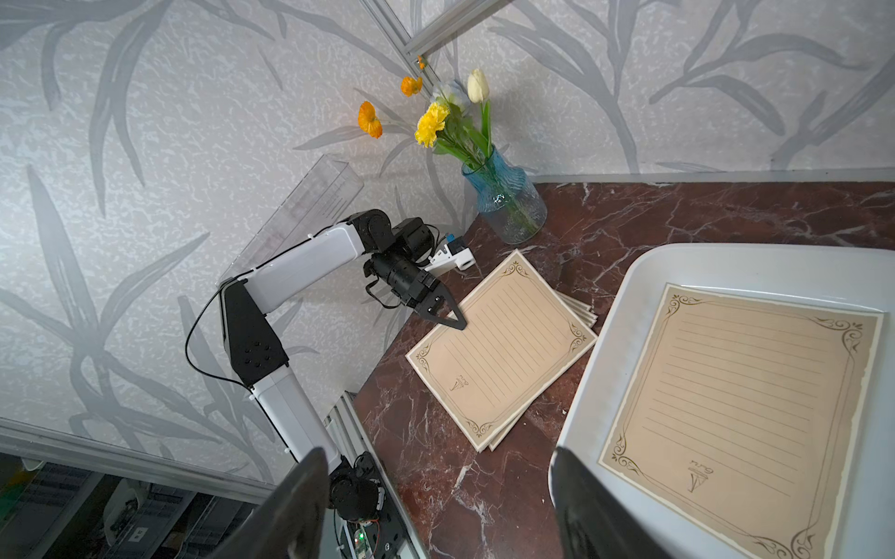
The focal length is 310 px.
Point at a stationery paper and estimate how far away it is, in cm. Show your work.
Position in the image: (734, 432)
Edges: (710, 531), (760, 299)
Size in the image = √((760 − 710)² + (531 − 299)²) = 237 px
Real size ≈ 25.1 cm
Depth = focal length × real size ÷ size in the image = 310 × 25.1 ÷ 237 = 32.8 cm
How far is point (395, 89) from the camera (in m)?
0.749
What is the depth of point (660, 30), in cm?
42.3
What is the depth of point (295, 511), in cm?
7.3
